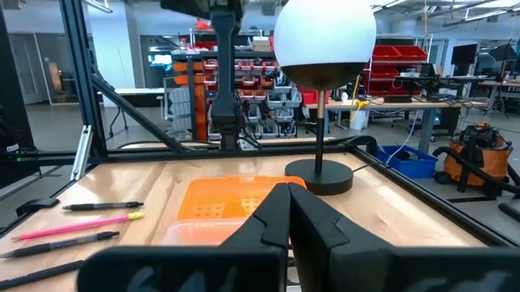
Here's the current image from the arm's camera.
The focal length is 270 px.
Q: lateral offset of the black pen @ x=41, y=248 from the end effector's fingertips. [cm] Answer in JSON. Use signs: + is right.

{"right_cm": -31.3}

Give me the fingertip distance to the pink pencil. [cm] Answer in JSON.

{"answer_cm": 41.3}

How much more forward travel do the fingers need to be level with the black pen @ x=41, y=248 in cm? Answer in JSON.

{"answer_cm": 19.1}

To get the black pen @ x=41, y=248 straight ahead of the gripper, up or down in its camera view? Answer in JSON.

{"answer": "down"}

